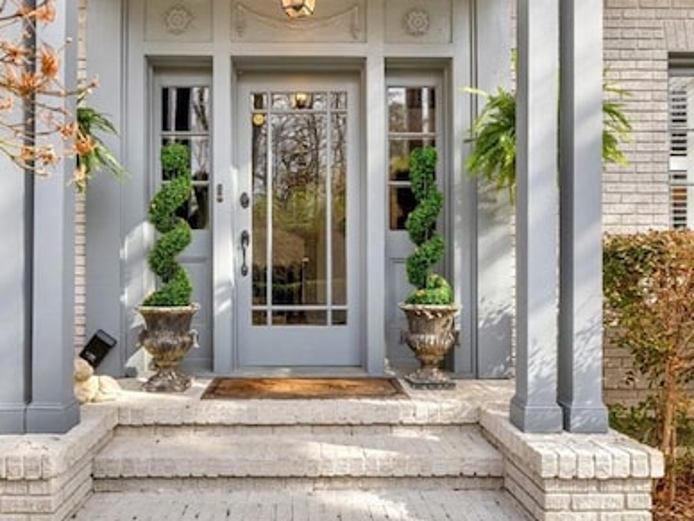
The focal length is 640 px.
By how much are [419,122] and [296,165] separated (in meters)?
0.96

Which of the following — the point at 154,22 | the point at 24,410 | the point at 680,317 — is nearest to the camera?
the point at 24,410

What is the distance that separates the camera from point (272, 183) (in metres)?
4.74

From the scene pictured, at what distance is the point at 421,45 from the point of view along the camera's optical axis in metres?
4.53

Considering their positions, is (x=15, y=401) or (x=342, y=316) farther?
(x=342, y=316)

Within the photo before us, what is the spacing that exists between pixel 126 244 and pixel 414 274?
198 centimetres

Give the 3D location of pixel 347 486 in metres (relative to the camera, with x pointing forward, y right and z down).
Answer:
(3.06, 0.00, 1.08)

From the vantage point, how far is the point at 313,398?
147 inches

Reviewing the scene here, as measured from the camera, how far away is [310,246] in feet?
15.7

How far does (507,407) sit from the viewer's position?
11.4ft

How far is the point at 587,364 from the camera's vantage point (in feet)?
9.76

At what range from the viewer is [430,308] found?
4.01 meters

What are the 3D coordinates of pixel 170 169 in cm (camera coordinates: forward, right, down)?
(438, -123, -63)

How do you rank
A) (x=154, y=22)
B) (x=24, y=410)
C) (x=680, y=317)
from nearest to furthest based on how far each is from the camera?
1. (x=24, y=410)
2. (x=680, y=317)
3. (x=154, y=22)

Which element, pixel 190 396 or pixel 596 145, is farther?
pixel 190 396

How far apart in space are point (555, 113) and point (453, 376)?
2058 mm

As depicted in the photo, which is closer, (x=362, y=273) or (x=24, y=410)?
(x=24, y=410)

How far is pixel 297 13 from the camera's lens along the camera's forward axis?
12.5 feet

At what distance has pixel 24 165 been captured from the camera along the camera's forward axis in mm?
2508

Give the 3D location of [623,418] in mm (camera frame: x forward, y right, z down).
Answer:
(4229, 1755, 1007)

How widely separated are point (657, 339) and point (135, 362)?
320 cm

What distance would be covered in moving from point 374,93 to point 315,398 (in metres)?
2.14

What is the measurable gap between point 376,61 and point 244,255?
5.45 feet
